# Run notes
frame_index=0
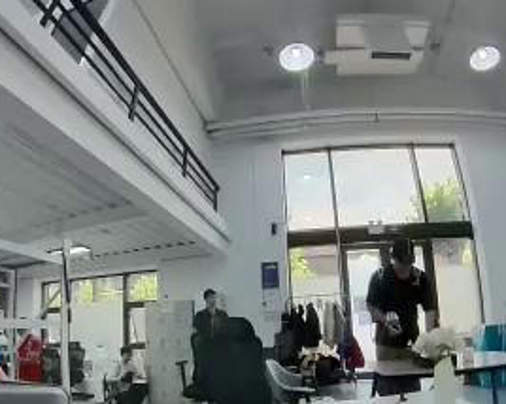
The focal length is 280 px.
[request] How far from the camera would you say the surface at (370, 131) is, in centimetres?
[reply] approx. 521 cm
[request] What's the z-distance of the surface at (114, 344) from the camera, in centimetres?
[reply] approx. 456 cm
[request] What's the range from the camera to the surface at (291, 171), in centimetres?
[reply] approx. 551 cm
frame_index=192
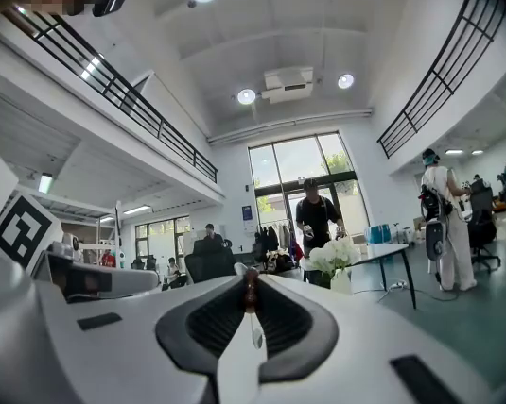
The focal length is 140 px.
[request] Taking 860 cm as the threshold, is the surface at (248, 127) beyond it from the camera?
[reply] nope
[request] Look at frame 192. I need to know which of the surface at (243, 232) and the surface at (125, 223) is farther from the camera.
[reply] the surface at (125, 223)
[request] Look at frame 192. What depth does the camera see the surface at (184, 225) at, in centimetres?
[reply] approx. 469 cm
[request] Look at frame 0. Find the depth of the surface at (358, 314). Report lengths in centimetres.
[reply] approx. 416 cm
